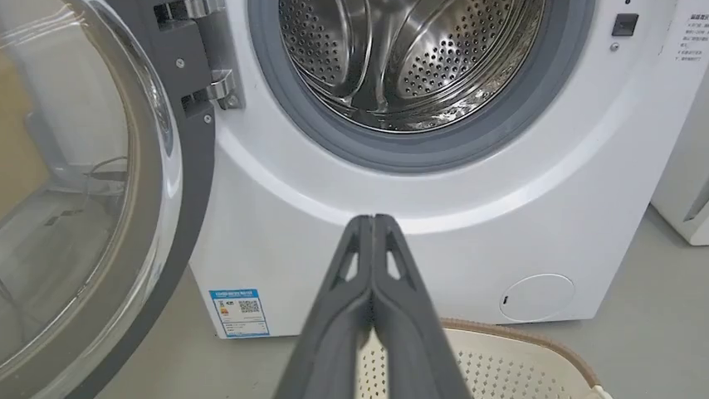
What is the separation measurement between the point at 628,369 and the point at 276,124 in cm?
63.6

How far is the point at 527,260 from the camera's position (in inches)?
21.88

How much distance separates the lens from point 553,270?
1.862 feet

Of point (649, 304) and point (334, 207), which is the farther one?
point (649, 304)

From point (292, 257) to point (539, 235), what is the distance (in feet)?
1.099

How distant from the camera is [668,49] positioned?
1.267 feet

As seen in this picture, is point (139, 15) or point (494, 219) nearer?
point (139, 15)

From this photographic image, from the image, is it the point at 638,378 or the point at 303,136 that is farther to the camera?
the point at 638,378

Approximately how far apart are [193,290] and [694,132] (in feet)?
3.398

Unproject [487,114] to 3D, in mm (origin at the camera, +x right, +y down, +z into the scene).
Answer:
(156, -100, 466)

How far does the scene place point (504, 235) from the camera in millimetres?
530

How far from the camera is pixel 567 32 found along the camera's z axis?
400 mm

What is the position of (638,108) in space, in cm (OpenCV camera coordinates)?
(31.5, -10.2, 42.4)

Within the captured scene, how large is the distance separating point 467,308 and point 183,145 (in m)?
0.461

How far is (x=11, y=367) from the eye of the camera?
0.287 m

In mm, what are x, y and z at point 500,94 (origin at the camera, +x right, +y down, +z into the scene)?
(168, -121, 458)

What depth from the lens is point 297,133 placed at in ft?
1.548

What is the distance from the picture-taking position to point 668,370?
58.4cm

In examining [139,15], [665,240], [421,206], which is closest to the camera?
[139,15]

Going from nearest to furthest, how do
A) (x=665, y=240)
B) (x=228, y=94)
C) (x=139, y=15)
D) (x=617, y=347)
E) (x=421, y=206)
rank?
(x=139, y=15) < (x=228, y=94) < (x=421, y=206) < (x=617, y=347) < (x=665, y=240)

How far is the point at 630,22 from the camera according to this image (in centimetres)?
39.0

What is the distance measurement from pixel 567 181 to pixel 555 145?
1.85 inches

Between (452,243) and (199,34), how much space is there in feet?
1.251
